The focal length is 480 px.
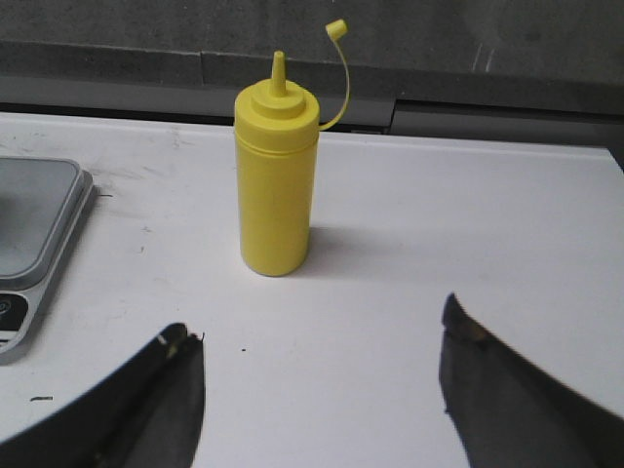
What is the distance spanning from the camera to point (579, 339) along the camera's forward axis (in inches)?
16.51

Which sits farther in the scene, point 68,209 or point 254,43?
point 254,43

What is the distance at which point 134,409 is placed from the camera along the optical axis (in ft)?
0.257

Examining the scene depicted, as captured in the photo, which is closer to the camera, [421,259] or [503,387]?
[503,387]

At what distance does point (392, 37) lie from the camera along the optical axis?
585 millimetres

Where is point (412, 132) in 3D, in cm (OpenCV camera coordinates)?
(13.2, -11.5, 60.9)

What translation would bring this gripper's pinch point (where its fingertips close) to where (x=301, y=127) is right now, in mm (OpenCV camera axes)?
(-8, -97, 210)

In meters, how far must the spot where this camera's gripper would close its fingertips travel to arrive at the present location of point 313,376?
0.277

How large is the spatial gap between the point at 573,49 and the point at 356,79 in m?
0.283

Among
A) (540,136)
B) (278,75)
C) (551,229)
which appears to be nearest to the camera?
(278,75)

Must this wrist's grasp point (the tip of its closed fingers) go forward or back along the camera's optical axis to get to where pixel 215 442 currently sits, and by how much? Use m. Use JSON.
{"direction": "forward", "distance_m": 0.224}

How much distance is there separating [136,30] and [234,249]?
0.282 m

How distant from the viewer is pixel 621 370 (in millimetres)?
402

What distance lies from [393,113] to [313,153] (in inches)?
10.69

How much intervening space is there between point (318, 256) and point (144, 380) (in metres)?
0.380

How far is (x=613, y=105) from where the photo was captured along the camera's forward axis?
56.3cm

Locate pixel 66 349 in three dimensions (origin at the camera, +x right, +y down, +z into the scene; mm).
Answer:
(-190, 99, 380)

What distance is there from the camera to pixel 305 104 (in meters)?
0.340

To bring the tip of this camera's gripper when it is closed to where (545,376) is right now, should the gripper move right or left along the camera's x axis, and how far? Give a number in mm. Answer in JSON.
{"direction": "right", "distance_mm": 38}

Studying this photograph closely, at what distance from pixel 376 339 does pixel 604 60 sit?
454 millimetres

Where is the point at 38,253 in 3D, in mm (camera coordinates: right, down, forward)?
(-221, 26, 397)

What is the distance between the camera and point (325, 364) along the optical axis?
0.387 metres

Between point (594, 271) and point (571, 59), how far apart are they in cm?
26.3

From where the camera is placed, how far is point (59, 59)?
1.717ft

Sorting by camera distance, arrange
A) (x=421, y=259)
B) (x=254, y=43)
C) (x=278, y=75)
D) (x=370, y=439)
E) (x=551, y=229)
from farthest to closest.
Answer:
(x=254, y=43), (x=551, y=229), (x=421, y=259), (x=370, y=439), (x=278, y=75)

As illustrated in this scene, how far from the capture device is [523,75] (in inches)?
21.37
